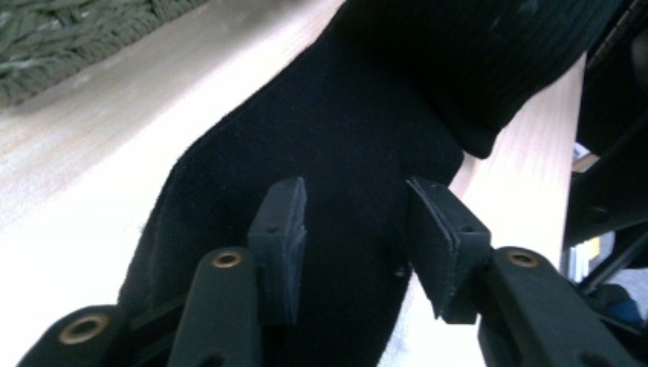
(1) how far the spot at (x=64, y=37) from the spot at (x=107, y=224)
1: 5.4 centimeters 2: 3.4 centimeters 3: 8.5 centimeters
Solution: 1
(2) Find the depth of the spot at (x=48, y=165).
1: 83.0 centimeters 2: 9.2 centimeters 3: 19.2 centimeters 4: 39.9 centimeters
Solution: 2
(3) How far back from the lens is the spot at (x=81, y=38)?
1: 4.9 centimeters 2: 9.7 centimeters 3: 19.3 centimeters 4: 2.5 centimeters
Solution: 2
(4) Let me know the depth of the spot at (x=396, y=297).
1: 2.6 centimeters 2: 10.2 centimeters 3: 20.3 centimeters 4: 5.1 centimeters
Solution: 2
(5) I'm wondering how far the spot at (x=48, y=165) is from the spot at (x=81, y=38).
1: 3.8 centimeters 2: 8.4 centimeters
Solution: 1
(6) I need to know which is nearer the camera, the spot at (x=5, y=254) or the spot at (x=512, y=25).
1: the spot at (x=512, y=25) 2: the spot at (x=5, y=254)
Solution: 2
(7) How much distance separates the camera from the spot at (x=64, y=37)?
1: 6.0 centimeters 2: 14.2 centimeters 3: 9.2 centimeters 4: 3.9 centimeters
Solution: 3
